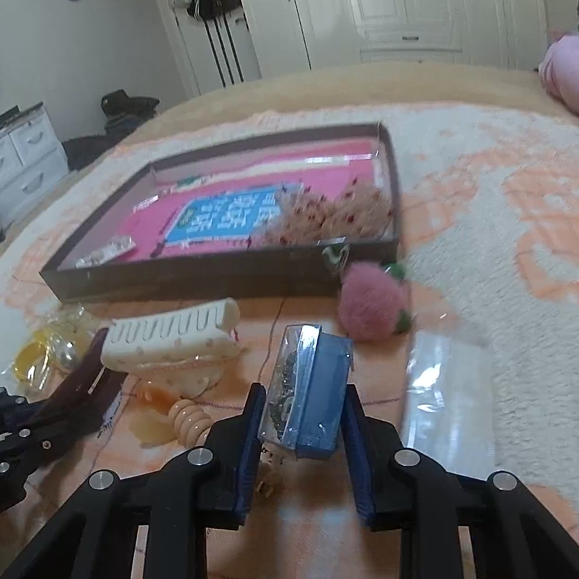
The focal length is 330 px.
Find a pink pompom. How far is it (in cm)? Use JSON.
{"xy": [372, 303], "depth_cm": 14.9}
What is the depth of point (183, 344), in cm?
14.6
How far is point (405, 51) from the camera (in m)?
1.788
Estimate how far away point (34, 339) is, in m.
0.189
